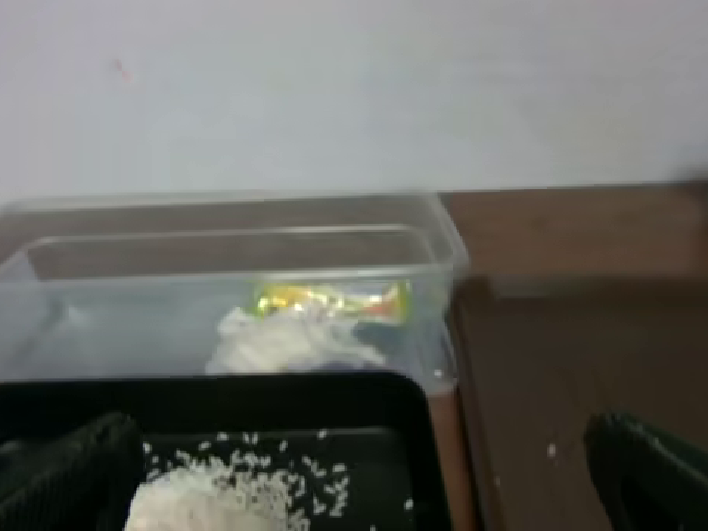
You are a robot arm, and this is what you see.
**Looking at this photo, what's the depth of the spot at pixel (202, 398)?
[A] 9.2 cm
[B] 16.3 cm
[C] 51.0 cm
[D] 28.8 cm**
[D]

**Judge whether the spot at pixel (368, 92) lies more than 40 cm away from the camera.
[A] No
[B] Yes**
[B]

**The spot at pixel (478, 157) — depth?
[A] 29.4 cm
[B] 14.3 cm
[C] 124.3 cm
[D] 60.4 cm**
[D]

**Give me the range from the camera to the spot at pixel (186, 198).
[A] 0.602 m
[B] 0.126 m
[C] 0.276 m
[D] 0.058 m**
[A]

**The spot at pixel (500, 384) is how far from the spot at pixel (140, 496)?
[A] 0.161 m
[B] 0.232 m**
[B]

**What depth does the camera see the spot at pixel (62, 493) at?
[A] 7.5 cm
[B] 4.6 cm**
[A]

